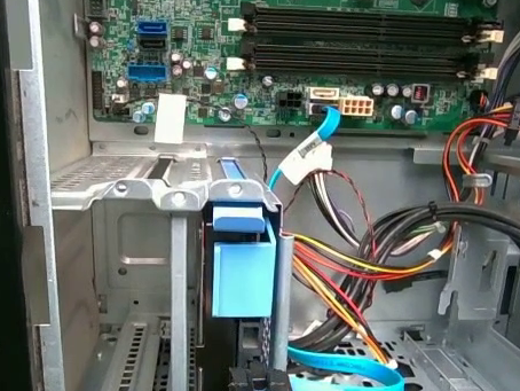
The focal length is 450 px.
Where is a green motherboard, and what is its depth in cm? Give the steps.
Position in the image: (317, 4)
Opposite edges: (91, 32), (478, 32)
Apparent span = 478 − 91 = 387 px
Actual span ≈ 22.5 cm
Depth = focal length × actual span ÷ apparent span = 450 × 22.5 ÷ 387 = 26.2 cm
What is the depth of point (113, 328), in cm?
30.3
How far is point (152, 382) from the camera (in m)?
0.240
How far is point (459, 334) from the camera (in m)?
0.312
